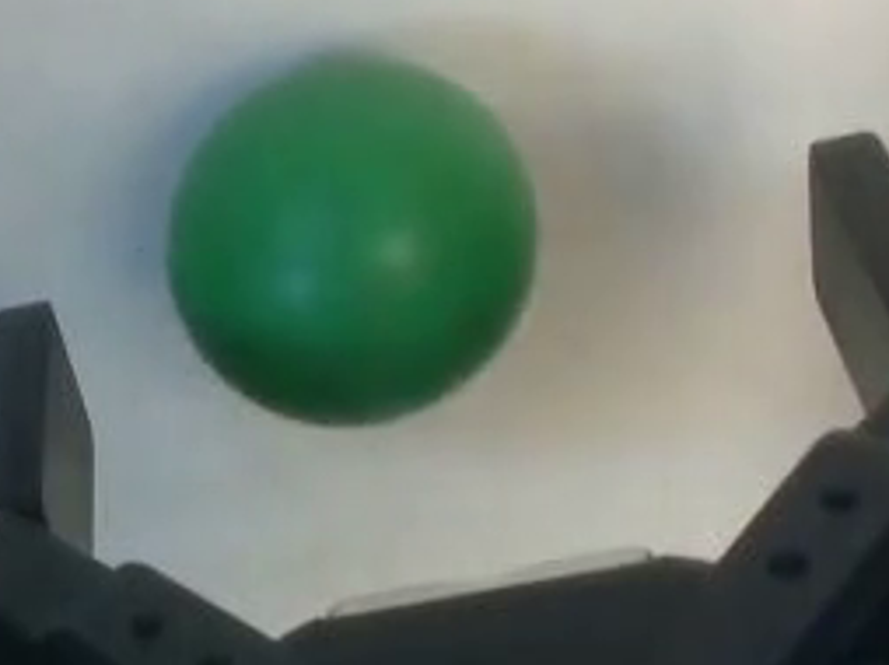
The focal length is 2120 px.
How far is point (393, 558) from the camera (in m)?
0.32
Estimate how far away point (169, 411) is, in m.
0.30
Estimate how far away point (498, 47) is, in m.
0.26
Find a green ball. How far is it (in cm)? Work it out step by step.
Position in the image: (348, 232)
Edge pixels: (219, 373), (486, 106)
Size in pixels = sqrt((486 - 219)^2 + (373 - 106)^2) = 378 px
Actual size: about 4.4 cm
Depth = focal length * actual size / size in pixels = 2120 * 4.4 / 378 = 24.7 cm
